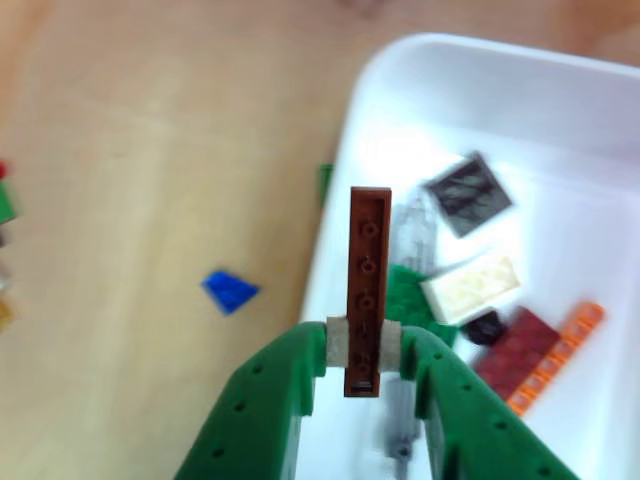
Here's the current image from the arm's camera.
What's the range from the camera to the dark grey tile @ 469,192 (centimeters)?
Depth: 24.4 cm.
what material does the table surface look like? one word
Wood
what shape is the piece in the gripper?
long, thin rectangle
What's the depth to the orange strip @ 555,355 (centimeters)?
Maybe 23.4 cm.
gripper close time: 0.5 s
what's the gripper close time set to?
The gripper close time is 0.5 s.
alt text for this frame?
A green gripper holds a toy building piece above a bin of assorted bricks.
